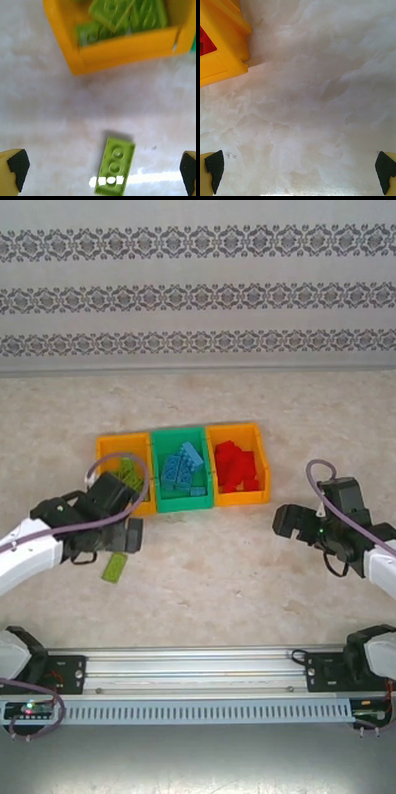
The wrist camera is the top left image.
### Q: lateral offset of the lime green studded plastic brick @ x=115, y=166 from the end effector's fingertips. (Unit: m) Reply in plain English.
The left-right offset of the lime green studded plastic brick @ x=115, y=166 with respect to the end effector is 0.013 meters right.

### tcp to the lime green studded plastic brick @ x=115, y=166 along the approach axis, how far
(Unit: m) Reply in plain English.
Counting only the direction the gripper points, the lime green studded plastic brick @ x=115, y=166 is ahead of the jaw tips by 0.059 meters.

